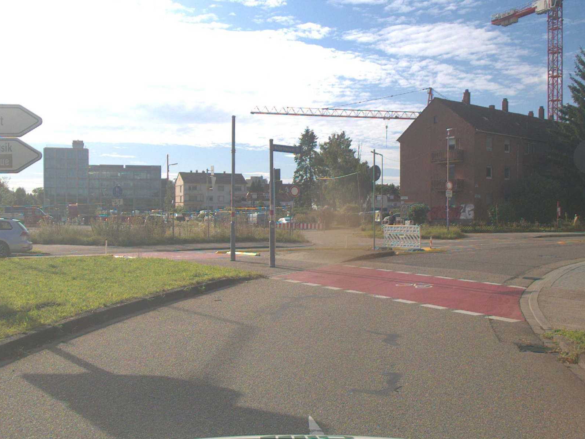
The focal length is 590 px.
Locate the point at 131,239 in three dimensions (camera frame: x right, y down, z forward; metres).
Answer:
(-7.83, 0.95, 28.46)

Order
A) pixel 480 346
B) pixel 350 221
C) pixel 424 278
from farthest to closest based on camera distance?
pixel 350 221
pixel 424 278
pixel 480 346

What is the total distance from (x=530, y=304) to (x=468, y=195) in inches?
2002

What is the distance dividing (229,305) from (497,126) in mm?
59075

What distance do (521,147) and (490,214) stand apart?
41.8 ft

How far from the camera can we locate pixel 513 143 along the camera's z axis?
209 ft

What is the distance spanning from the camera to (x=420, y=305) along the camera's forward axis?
10.3 metres

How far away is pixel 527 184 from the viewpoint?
5897 cm

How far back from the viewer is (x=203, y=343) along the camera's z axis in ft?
23.0

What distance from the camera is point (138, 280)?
12.0 metres

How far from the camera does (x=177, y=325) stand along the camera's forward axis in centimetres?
822

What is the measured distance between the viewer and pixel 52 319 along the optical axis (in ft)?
24.7

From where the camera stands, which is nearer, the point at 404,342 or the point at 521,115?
the point at 404,342

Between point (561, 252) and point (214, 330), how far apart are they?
20943 millimetres

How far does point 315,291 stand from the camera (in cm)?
1186

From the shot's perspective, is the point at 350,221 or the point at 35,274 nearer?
the point at 35,274

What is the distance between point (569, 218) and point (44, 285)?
4777 centimetres

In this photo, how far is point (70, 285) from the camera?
10.7 m

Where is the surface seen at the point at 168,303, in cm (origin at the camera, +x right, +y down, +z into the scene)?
(-216, 139, 1022)

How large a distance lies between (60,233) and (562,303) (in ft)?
86.5

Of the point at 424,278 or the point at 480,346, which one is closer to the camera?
the point at 480,346

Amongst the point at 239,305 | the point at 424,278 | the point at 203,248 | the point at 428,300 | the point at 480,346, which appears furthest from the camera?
the point at 203,248

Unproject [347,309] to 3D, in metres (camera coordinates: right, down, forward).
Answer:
(0.93, 1.43, 9.91)
